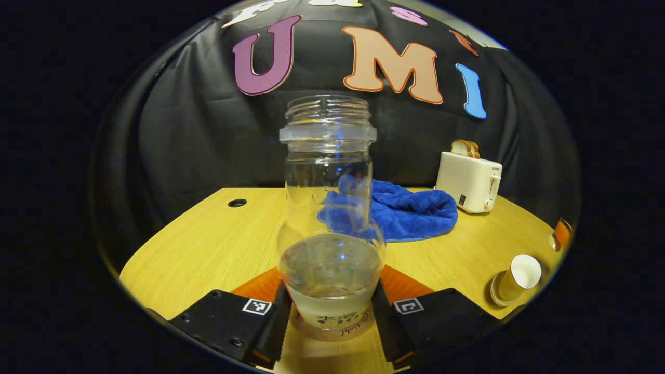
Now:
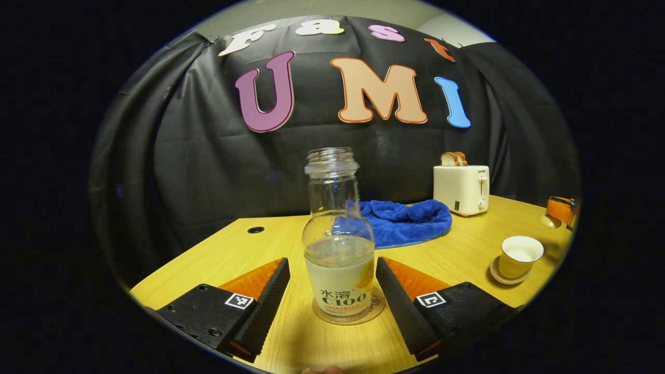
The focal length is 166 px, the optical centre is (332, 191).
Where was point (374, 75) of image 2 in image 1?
[391, 47]
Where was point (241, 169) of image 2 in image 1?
[227, 135]
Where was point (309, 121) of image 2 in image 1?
[308, 85]
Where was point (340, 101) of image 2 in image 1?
[347, 67]
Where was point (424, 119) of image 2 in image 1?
[439, 101]
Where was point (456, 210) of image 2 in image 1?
[460, 204]
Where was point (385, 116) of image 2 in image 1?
[398, 89]
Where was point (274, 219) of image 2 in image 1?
[259, 190]
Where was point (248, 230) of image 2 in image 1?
[229, 203]
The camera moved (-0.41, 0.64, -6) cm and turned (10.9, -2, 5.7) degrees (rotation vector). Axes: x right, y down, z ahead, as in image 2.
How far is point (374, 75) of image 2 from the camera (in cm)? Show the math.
In image 1: (391, 47)
Lens distortion: too large to triangulate
Depth by eye: about 44.2 cm
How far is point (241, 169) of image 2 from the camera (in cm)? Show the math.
In image 1: (227, 135)
Lens distortion: too large to triangulate
Depth by eye: about 49.5 cm
